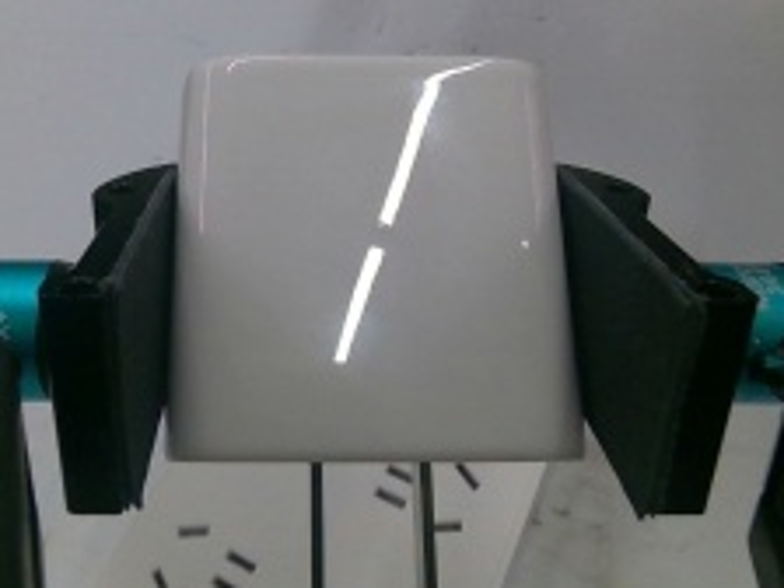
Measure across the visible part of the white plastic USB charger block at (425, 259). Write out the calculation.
Physical span ≈ 4.4 cm
Edge pixels: (180, 259), (561, 259)
Span in pixels = 561 − 180 = 381 px
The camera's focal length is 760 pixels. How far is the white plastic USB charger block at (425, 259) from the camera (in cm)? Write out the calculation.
Distance = focal length × physical span / span in pixels = 760 × 4.4 / 381 = 8.8 cm
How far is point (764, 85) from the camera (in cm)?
28.3
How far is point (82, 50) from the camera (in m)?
0.360
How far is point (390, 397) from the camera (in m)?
0.084
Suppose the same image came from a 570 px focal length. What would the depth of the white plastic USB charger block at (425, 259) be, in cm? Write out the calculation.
Distance = focal length × physical span / span in pixels = 570 × 4.4 / 381 = 6.6 cm
